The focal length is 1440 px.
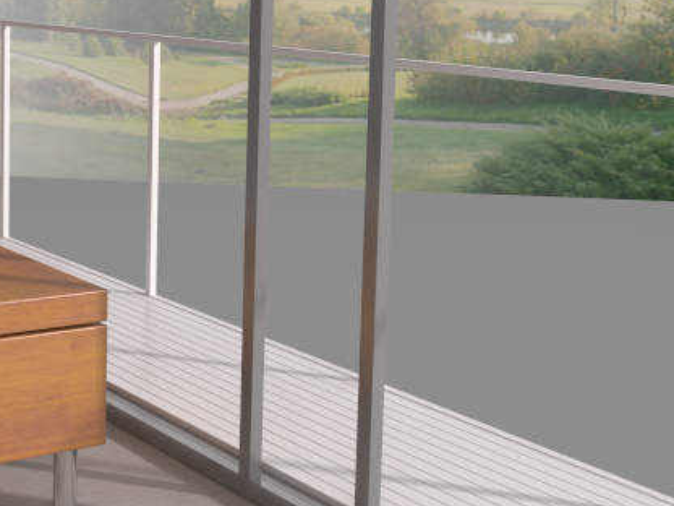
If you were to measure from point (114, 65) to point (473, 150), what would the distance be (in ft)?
20.5

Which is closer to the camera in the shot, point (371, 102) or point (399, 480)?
point (371, 102)

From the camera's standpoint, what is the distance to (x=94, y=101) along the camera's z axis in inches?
955

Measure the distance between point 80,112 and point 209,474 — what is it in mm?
21074

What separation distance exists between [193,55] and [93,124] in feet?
6.91

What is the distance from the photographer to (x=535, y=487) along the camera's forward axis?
12.1ft

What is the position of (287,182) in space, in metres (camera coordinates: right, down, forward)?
(-0.84, -1.20, 24.42)

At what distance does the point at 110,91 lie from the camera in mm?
24214

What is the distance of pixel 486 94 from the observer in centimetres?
2406

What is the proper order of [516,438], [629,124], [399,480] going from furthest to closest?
1. [629,124]
2. [516,438]
3. [399,480]

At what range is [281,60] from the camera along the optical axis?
78.8 ft

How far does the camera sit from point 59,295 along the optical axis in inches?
133

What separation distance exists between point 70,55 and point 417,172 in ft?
20.4

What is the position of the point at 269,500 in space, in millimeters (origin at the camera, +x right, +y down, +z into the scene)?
(-170, 610, 3625)

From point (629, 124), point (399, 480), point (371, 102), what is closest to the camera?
point (371, 102)

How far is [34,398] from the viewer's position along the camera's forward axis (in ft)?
11.1

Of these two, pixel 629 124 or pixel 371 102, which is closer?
pixel 371 102

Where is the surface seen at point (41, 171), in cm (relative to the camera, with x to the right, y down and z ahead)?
(-511, -140, 2451)

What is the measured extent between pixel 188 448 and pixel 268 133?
0.93 m

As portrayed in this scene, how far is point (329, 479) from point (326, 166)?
20785mm

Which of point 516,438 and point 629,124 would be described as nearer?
point 516,438

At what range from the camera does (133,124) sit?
24311mm

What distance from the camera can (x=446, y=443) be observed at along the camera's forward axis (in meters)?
4.00
